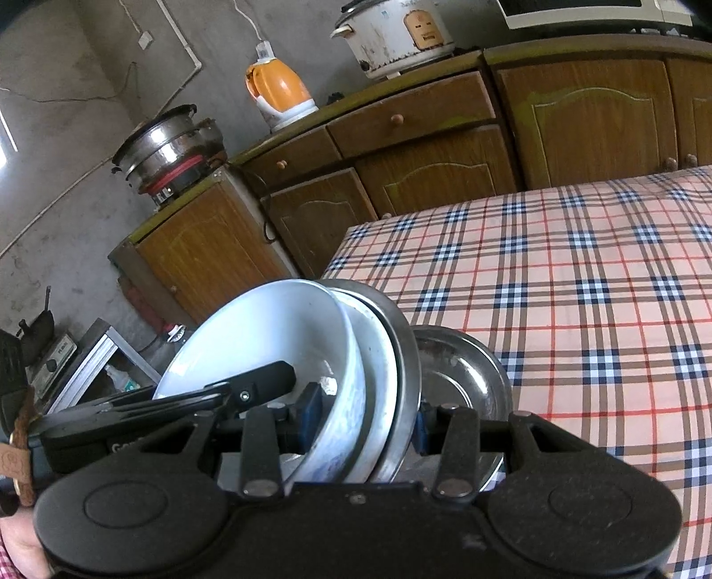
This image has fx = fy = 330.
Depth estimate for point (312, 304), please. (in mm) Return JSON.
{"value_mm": 152}
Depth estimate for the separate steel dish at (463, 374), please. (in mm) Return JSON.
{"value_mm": 307}
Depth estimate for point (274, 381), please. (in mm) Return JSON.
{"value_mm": 154}
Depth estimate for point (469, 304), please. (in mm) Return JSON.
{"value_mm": 382}
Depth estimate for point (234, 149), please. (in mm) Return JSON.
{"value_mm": 1438}
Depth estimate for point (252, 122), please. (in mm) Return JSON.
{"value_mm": 1294}
